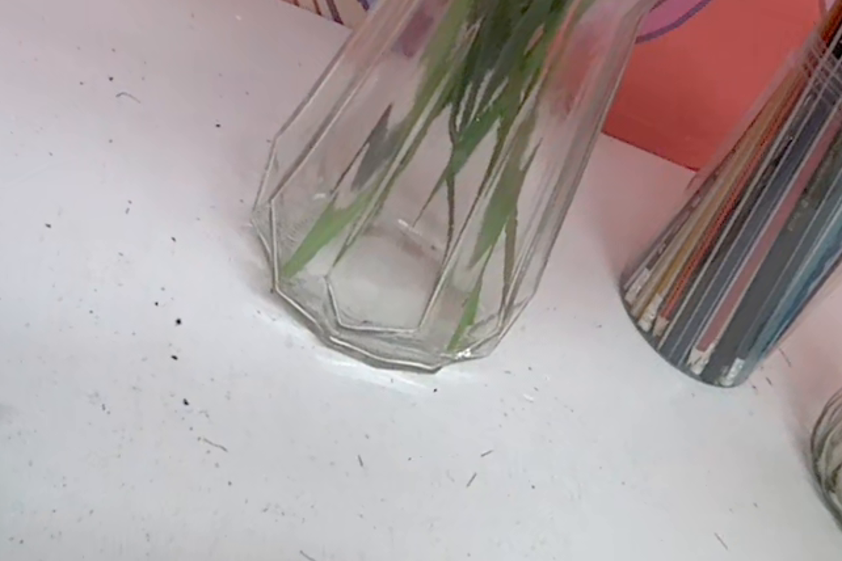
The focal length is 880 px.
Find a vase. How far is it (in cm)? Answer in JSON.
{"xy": [434, 146], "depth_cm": 29.0}
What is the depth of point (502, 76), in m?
0.277
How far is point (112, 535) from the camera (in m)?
0.239
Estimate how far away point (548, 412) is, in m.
0.367
